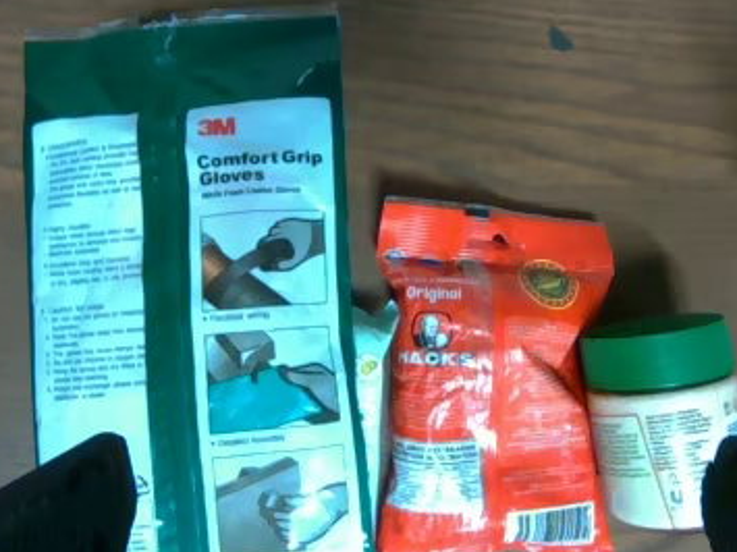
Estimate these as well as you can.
Toward the green-lidded jar, does the red snack bag at x=499, y=274 need to move up or down in the image? -> Down.
Seen from the wrist camera, is moving the red snack bag at x=499, y=274 toward the green-lidded jar a move to the right or to the left? -> Right.
To line the gripper up with the green glove pack along the image's horizontal axis, should it move left or right? -> Left.
